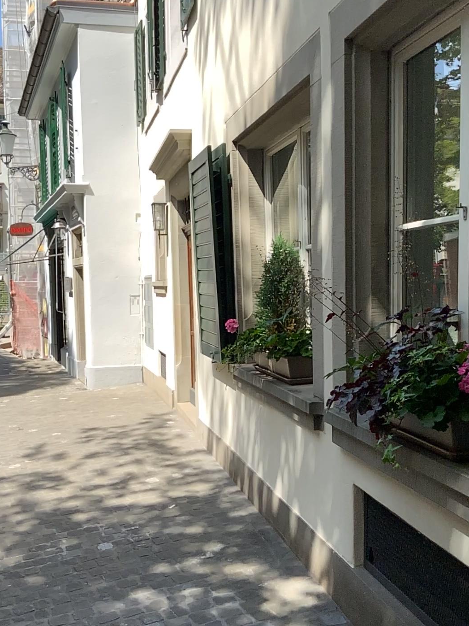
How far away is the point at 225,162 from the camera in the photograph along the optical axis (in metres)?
5.01

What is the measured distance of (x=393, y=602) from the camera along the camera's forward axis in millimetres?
2701

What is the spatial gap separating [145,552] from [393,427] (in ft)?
6.64

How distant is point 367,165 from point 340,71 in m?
0.41

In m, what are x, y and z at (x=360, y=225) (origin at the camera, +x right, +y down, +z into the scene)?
(0.52, -0.36, 3.02)

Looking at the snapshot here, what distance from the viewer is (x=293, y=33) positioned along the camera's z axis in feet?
11.5

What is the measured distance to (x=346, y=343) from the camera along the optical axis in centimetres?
296

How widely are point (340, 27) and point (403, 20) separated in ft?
1.21

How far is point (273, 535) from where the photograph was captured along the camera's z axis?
4015mm

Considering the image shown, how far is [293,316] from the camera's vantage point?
404cm

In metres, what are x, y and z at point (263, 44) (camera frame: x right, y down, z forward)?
(0.15, -1.47, 4.00)

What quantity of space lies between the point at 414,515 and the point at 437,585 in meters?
0.24

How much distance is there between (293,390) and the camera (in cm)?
365

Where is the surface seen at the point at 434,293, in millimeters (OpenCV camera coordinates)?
(815, -80, 2970)

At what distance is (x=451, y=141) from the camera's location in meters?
2.72

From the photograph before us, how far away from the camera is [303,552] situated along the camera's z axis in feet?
12.0
